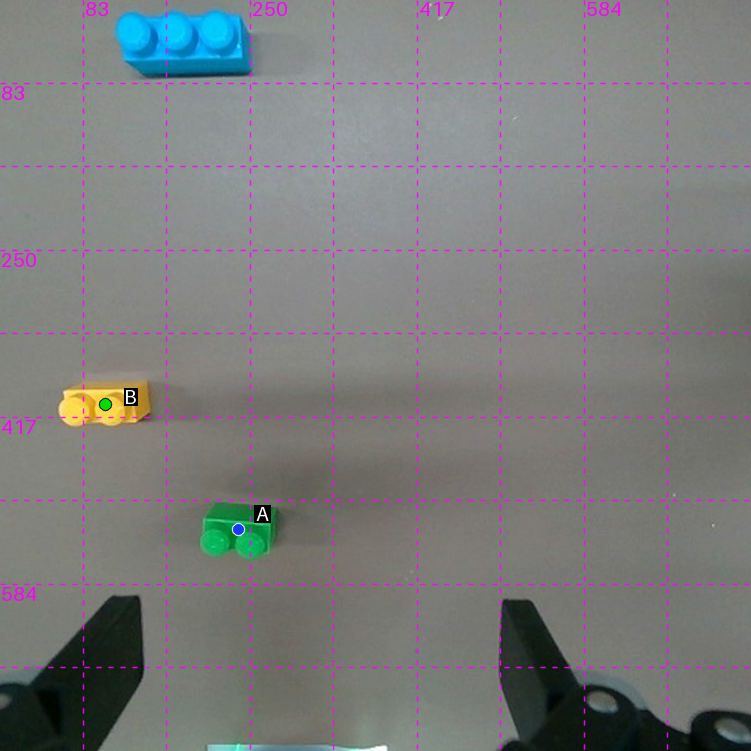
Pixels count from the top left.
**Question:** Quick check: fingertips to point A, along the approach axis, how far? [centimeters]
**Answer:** That'd be 38.3 cm.

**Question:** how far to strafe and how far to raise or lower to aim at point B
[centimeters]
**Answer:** Shift it 21.2 cm to the left and 1.2 cm up.

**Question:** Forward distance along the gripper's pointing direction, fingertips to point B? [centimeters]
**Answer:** I'd say 35.9 cm.

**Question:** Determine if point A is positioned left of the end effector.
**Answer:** yes

